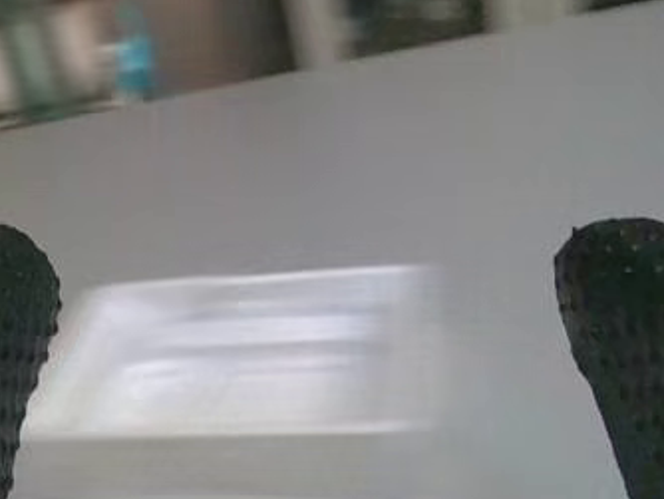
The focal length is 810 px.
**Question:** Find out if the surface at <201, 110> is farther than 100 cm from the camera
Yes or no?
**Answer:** No.

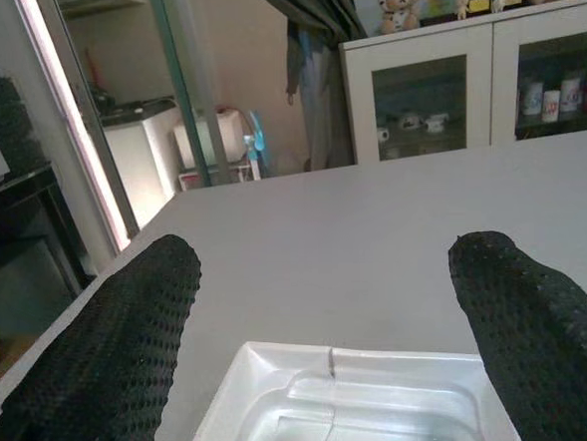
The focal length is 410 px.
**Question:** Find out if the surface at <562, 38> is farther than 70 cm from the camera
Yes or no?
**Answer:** Yes.

